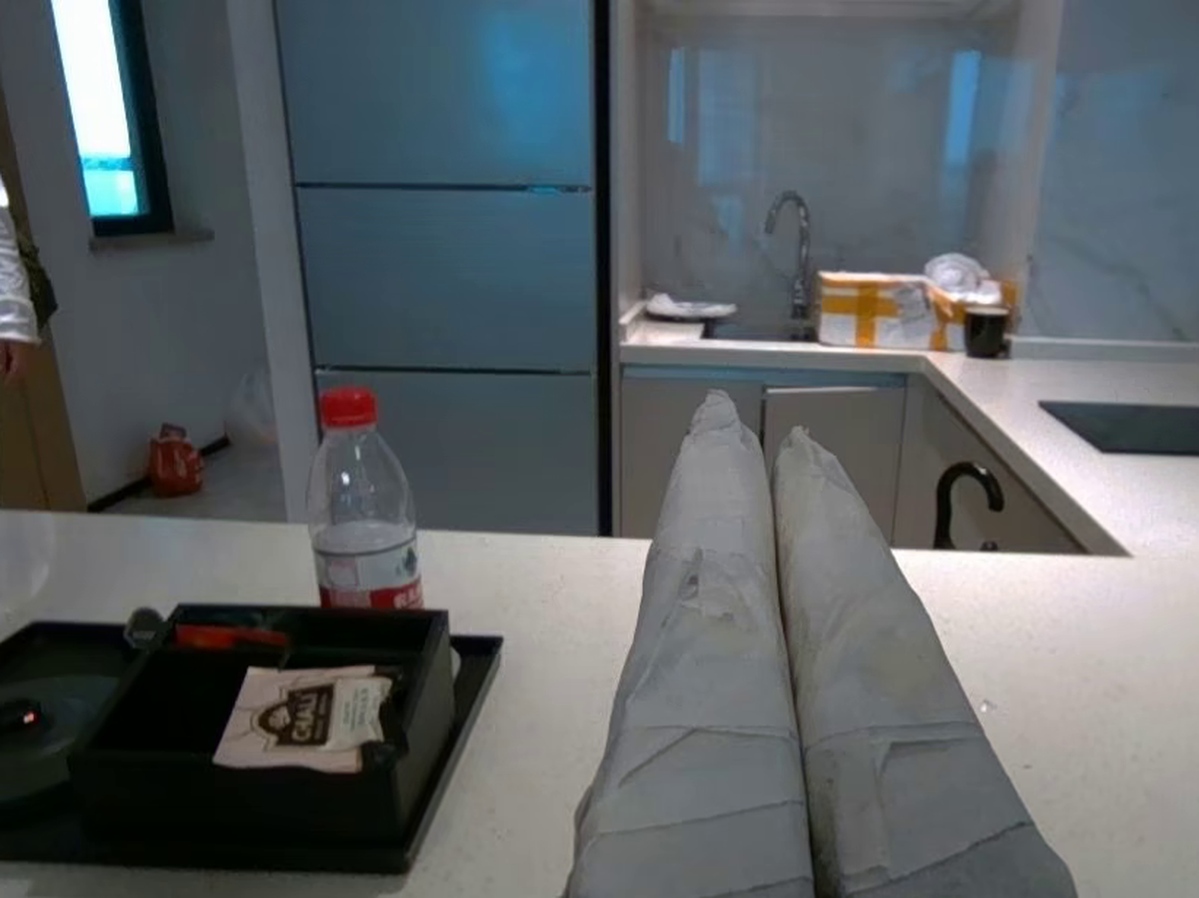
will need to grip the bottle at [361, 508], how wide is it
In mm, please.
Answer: 59 mm
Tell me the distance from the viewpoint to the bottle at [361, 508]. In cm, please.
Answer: 56.2 cm
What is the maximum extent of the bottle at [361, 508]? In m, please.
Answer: 0.132 m
